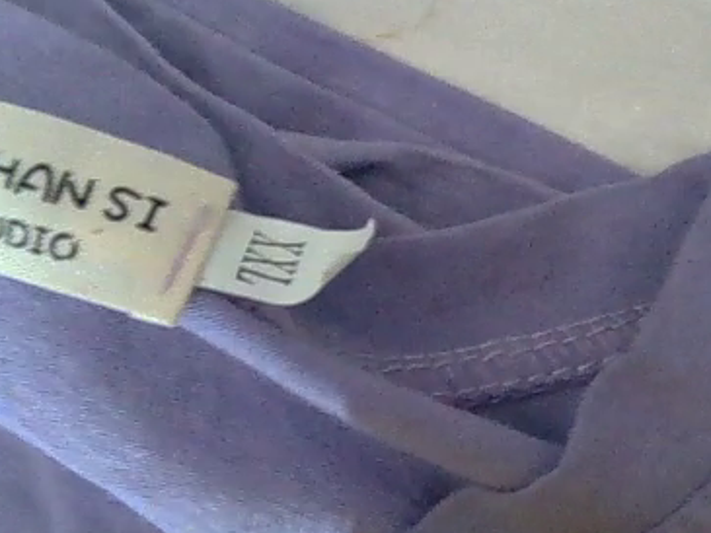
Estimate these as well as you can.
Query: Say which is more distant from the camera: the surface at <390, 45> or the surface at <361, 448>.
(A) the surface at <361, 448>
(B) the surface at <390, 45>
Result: (B) the surface at <390, 45>
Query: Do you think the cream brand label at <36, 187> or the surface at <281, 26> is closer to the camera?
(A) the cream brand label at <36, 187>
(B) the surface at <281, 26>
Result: (A) the cream brand label at <36, 187>
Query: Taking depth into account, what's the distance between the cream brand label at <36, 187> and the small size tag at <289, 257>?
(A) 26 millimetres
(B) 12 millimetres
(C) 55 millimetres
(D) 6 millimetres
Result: (A) 26 millimetres
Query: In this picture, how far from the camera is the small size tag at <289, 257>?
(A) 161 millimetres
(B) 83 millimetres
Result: (B) 83 millimetres
